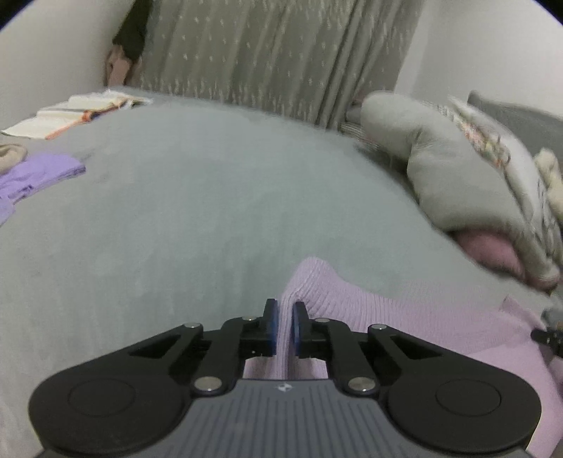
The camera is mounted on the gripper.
distance from camera to the surface at (76,146) (inches)? No need to be exact. Tell me briefly.
About 16 inches from the camera.
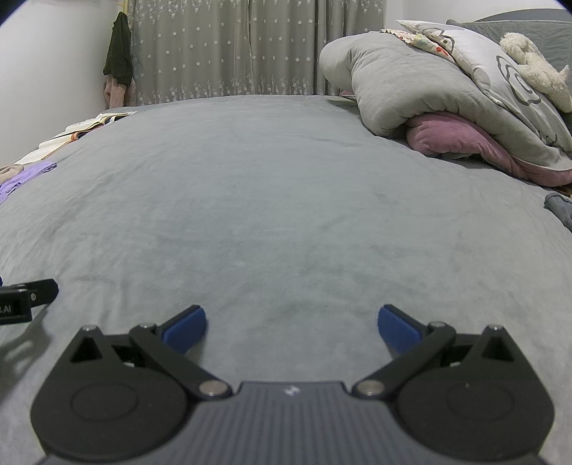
distance from camera to the surface at (188,56) (inches)? No need to be exact. Tell me briefly.
About 69 inches from the camera.
